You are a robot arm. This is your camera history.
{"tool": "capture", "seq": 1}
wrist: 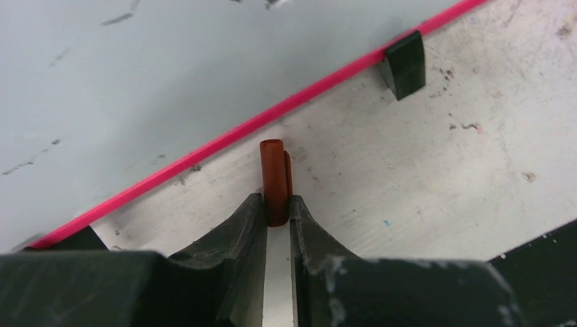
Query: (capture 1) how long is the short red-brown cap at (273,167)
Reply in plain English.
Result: A ruler laid along the short red-brown cap at (273,167) would read about 41 millimetres.
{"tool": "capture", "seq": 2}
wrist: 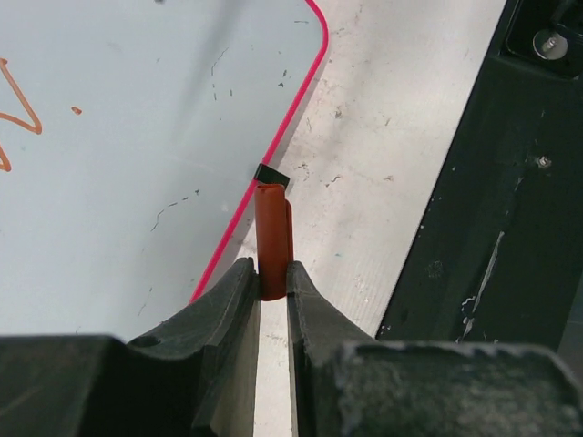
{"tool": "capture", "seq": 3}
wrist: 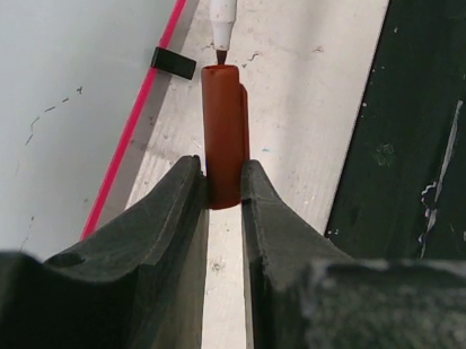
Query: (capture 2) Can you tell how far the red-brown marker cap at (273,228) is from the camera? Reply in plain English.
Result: The red-brown marker cap at (273,228) lies at roughly 139 millimetres from the camera.
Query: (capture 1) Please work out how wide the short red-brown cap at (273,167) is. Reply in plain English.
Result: The short red-brown cap at (273,167) is approximately 14 millimetres in width.
